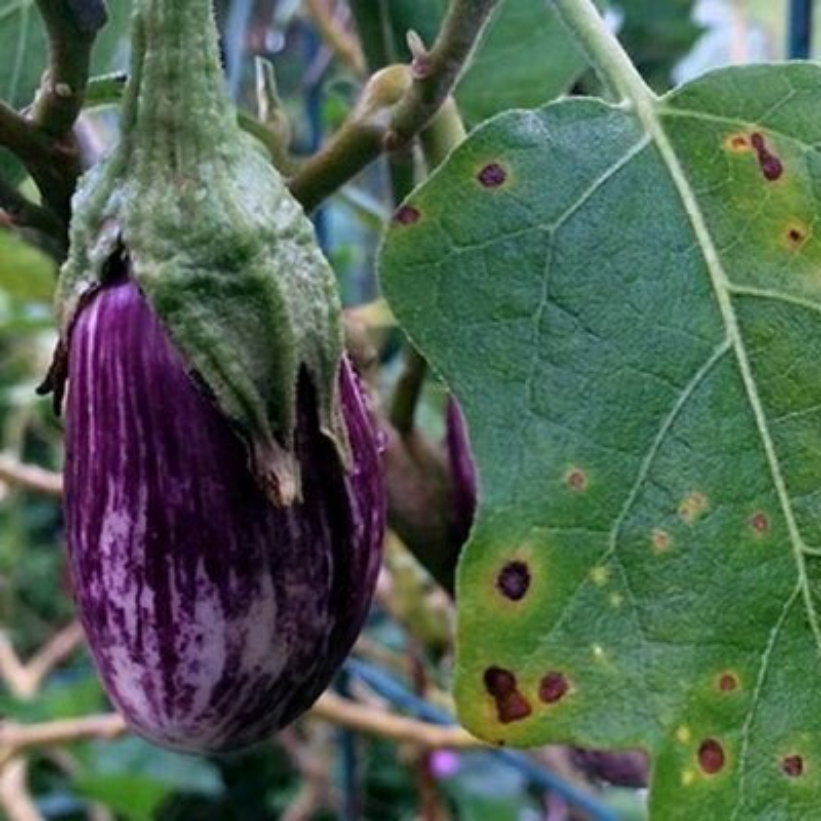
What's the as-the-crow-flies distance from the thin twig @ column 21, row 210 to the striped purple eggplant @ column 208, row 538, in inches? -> 4.1
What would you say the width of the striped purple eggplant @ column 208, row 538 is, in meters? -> 0.060
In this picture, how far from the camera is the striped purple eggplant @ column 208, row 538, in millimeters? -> 485
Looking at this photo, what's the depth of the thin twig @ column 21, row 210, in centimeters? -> 55.3
